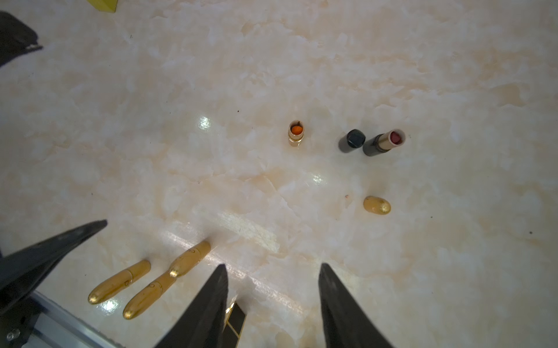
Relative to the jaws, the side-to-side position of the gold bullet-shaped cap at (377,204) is twelve centimetres to the right.
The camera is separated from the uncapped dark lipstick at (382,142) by twenty-one centimetres.
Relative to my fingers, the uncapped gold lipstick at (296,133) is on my right.
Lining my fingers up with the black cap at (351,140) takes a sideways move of nine centimetres to the right.
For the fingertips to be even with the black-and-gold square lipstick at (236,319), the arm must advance seven centimetres.
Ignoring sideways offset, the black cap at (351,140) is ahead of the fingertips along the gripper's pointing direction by fourteen centimetres.
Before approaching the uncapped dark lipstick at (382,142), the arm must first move eleven centimetres to the right and two centimetres up.
